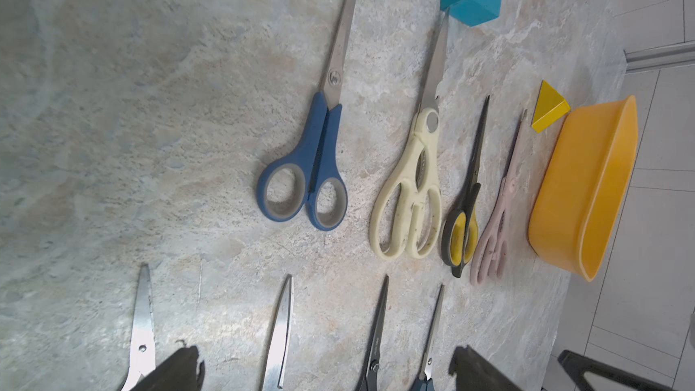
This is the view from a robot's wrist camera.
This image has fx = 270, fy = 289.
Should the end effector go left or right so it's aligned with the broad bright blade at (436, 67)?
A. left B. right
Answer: B
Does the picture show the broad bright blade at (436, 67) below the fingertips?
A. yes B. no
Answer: B
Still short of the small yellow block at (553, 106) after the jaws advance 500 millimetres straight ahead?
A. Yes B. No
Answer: B
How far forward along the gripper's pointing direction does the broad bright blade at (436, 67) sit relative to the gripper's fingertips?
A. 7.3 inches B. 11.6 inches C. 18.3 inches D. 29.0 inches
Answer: A
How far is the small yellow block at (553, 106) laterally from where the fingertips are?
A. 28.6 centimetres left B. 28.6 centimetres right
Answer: B
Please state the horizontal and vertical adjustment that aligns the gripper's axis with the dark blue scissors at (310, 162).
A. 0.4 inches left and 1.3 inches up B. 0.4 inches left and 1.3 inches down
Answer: A
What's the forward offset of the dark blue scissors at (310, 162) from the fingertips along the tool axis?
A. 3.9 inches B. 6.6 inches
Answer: A
